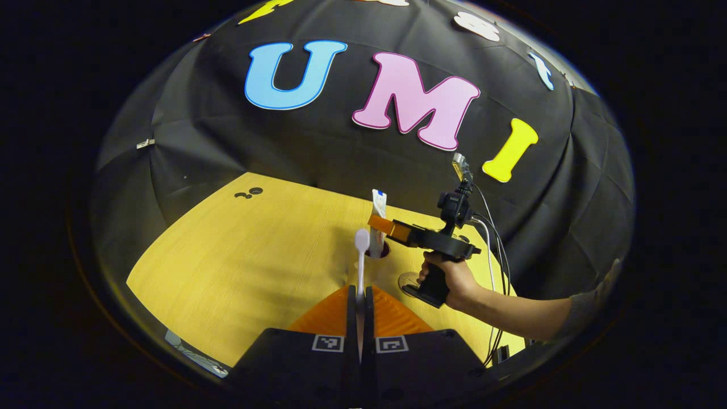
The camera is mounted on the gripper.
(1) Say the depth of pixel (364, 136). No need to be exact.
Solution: ~0.55 m
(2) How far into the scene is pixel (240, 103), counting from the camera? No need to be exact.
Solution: ~0.42 m
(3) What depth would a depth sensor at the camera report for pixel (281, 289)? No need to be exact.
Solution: ~0.32 m
